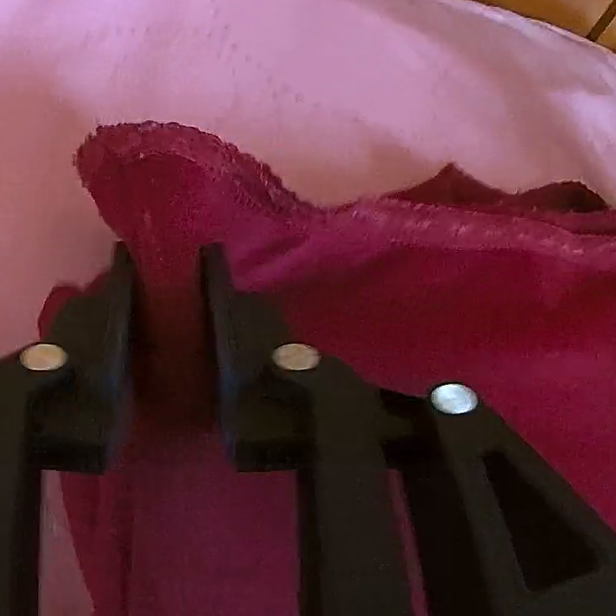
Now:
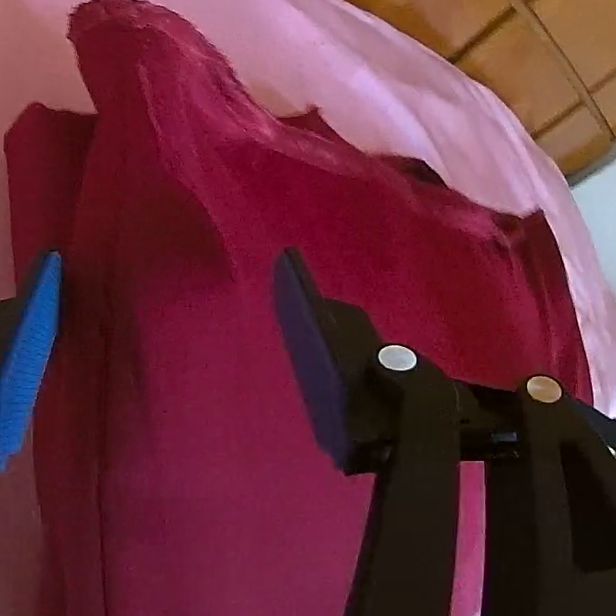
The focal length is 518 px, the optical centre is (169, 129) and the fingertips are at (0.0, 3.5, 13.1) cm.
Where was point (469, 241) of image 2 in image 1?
out of view
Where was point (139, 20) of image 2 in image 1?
[144, 149]
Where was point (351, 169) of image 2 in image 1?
[487, 237]
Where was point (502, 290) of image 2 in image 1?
out of view
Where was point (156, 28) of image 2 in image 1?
[166, 153]
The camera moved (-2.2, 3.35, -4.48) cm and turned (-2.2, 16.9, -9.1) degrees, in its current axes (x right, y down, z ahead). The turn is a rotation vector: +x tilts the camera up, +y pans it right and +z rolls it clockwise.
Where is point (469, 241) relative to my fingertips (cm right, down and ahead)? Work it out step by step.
Match in image 1: out of view, so can't triangulate
Depth by eye ≈ 27.1 cm
Right of the camera ≈ 18.2 cm
Down from the camera ≈ 6.8 cm
From the fingertips = (right, down, depth) - fingertips = (18.2, 6.8, 27.1) - (0.0, 3.5, 13.1) = (18.2, 3.3, 14.0) cm
Would closing now pinch that exact spot? no
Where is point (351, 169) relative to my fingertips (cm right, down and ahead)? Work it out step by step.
Match in image 1: (487, 237)
Lens distortion: too large to triangulate
Depth by eye ≈ 22.7 cm
Right of the camera ≈ 8.3 cm
Down from the camera ≈ 1.8 cm
From the fingertips = (right, down, depth) - fingertips = (8.3, 1.8, 22.7) - (0.0, 3.5, 13.1) = (8.3, -1.7, 9.6) cm
Would closing now pinch that exact spot? no
